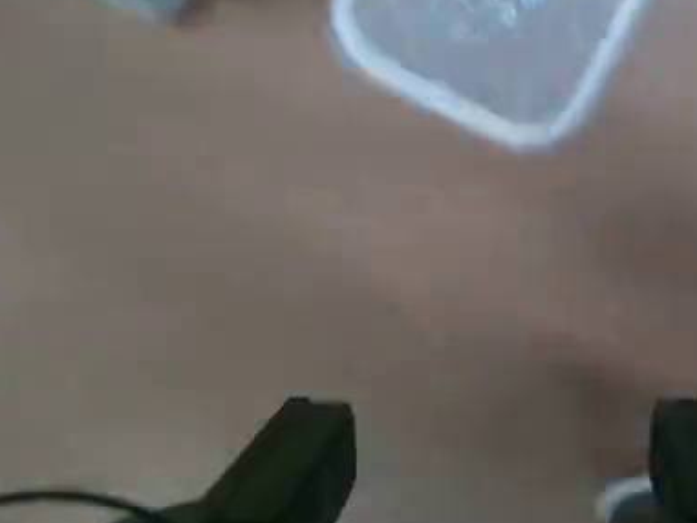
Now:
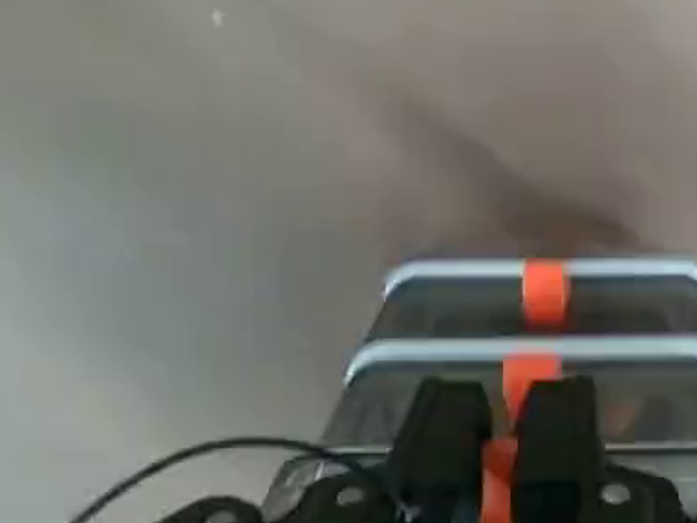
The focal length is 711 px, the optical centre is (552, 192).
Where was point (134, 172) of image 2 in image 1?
[389, 460]
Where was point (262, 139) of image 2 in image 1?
[479, 411]
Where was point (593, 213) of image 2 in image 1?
out of view
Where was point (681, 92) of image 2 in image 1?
out of view
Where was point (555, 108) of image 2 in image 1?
out of view
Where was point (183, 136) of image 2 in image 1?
[421, 423]
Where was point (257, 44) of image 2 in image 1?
[462, 342]
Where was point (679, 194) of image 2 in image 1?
out of view
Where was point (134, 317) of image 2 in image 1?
out of view
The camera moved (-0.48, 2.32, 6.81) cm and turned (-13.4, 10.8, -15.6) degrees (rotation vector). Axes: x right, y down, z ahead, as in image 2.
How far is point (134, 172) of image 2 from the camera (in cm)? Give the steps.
Match in image 1: (389, 460)
Lens distortion: small
Corrected for the turn = (389, 460) rotated by (13.4, -10.8, 15.6) degrees = (207, 224)
Shift in x = 207 - 134 = 73 px
Pixels from centre = 207 - 552 = -345 px
Depth = (focal length * move right - pixels from centre * move ahead) / shift = (711 * (-0.48) - (-345) * 6.81) / 73 = (-341.28 - (-2349.45)) / 73 = 2008.17 / 73 = 27.5 cm
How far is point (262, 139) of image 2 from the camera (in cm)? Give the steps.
Match in image 1: (479, 411)
Lens distortion: small
Corrected for the turn = (479, 411) rotated by (13.4, -10.8, 15.6) degrees = (311, 200)
Shift in y = 200 - 139 = 61 px
Pixels from centre = 200 - 192 = 8 px
Depth = (focal length * move down - pixels from centre * move ahead) / shift = (711 * 2.32 - 8 * 6.81) / 61 = (1649.52 - 54.48) / 61 = 1595.04 / 61 = 26.1 cm
